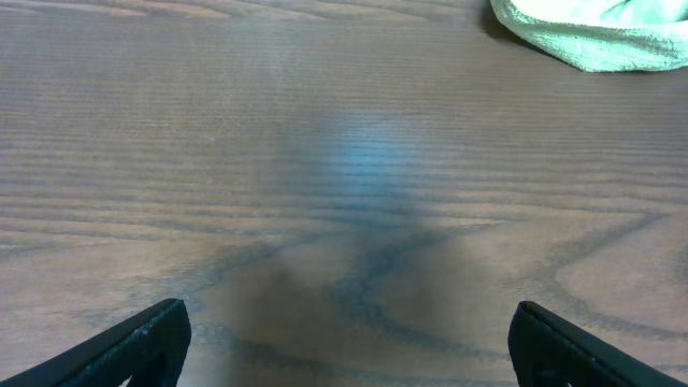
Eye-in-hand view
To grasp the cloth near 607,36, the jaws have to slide right.
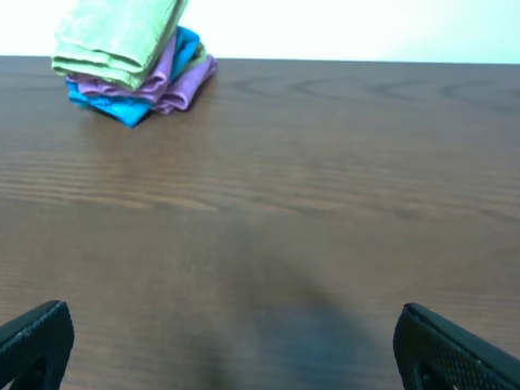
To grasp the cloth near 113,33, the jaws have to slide left.
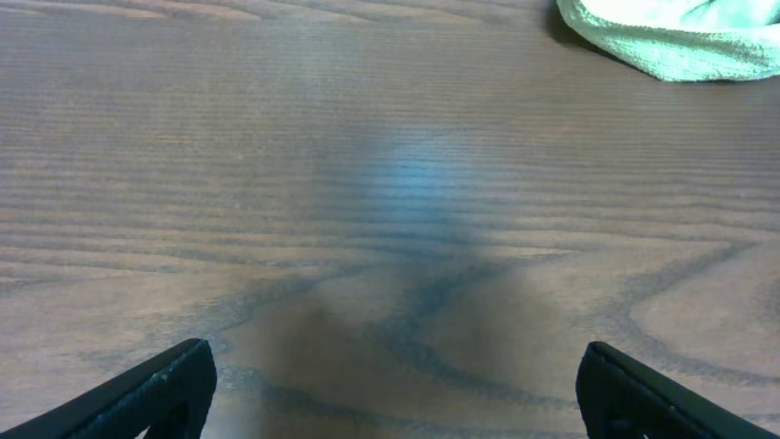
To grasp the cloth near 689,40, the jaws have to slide right.
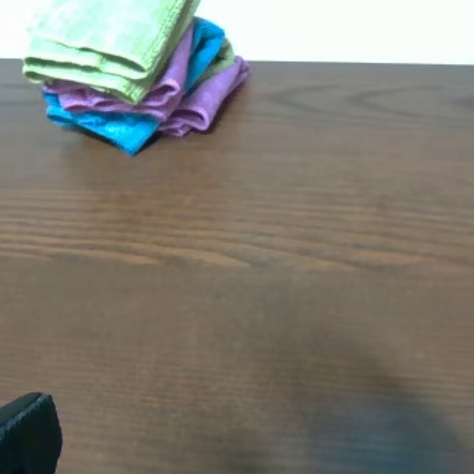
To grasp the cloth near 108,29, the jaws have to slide left.
